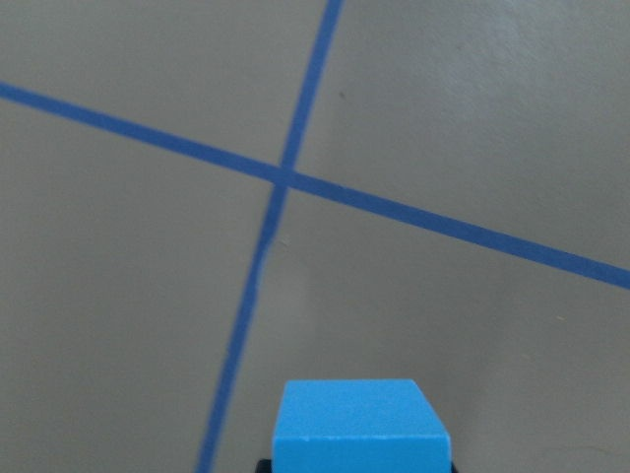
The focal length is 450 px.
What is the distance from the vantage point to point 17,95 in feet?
1.06

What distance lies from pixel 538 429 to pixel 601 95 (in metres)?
0.20

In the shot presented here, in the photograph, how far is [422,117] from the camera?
27.7cm

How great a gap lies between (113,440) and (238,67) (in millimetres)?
259

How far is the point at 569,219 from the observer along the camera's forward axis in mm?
261

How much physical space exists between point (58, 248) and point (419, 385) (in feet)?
0.84

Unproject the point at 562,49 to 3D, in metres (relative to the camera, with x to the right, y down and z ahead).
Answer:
(0.145, -0.109, 0.266)

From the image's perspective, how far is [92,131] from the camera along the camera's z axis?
0.31 meters

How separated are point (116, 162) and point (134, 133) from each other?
0.02m

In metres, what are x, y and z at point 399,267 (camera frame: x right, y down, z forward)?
(0.051, 0.020, 0.275)

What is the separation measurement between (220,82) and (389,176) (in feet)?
0.42

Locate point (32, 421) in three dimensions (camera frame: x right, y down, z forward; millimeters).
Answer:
(-193, 127, 309)

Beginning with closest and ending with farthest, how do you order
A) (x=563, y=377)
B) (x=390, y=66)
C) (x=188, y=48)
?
(x=563, y=377) < (x=390, y=66) < (x=188, y=48)

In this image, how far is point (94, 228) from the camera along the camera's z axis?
30.8cm

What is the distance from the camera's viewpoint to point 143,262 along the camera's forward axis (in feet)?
0.99

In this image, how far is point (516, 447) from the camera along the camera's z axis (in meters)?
0.26

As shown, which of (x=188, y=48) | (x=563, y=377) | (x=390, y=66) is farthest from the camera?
(x=188, y=48)

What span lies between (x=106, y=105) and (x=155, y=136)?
0.140ft

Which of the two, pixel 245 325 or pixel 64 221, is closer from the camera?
pixel 245 325

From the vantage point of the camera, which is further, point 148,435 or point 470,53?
point 148,435

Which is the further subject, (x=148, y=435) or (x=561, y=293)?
(x=148, y=435)

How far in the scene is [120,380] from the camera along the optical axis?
300mm

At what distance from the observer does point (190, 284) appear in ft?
0.97
